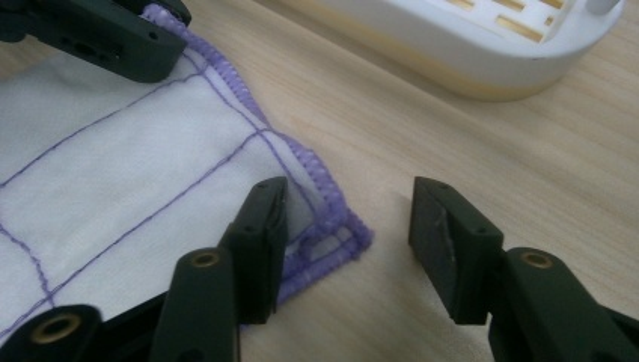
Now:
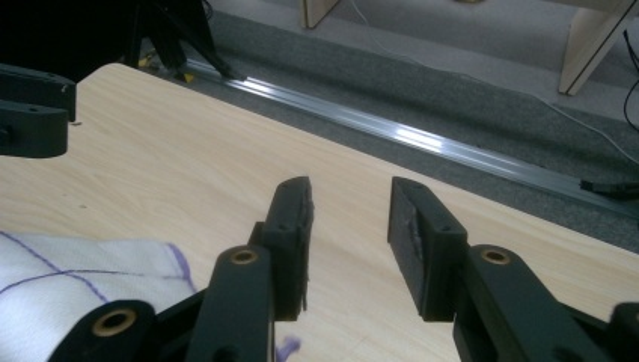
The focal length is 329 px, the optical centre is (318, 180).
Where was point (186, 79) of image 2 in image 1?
out of view
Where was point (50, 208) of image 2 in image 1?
out of view
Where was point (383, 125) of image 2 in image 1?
out of view
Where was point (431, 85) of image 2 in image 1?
out of view
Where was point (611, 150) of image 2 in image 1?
out of view
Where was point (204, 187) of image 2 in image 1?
out of view
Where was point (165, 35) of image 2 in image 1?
out of view
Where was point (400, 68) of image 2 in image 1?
out of view
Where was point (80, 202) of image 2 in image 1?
out of view
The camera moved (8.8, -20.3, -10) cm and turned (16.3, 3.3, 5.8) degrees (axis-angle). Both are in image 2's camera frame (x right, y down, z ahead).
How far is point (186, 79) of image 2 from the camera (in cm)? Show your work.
Same point in image 1: out of view, so can't triangulate
Depth ≈ 147.6 cm
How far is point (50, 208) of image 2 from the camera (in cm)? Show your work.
Same point in image 1: out of view, so can't triangulate
Depth ≈ 36.5 cm
